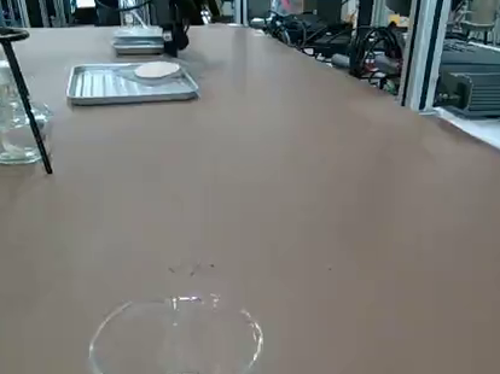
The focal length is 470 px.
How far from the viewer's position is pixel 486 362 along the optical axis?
0.24 m

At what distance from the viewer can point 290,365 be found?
0.790 feet

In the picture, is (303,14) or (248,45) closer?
(248,45)

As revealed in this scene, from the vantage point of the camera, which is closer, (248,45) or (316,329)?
(316,329)

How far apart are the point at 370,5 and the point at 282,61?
457 millimetres

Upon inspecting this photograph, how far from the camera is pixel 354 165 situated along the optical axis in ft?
1.65

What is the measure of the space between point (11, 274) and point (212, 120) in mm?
382

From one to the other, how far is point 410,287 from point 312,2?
1.43m

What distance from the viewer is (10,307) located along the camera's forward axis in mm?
288

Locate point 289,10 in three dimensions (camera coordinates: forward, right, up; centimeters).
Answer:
(164.1, 13.8, 60.2)

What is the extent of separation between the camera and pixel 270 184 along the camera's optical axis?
45.9 cm

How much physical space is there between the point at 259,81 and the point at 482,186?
1.696 feet

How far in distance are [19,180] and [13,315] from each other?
0.22m

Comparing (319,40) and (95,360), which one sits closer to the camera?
(95,360)

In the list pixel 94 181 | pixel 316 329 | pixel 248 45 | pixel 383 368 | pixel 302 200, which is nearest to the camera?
pixel 383 368

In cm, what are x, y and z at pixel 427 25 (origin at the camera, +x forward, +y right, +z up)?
(64.3, 24.5, 22.0)

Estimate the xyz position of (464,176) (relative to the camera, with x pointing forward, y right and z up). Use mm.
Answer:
(482, 227, 11)

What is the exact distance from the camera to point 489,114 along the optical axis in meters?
0.71

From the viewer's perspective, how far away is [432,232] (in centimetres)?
37.4

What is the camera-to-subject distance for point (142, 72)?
0.87m

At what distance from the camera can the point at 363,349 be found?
0.825 ft

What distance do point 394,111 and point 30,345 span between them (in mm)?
597

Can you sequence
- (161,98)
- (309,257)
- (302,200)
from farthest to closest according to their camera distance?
1. (161,98)
2. (302,200)
3. (309,257)
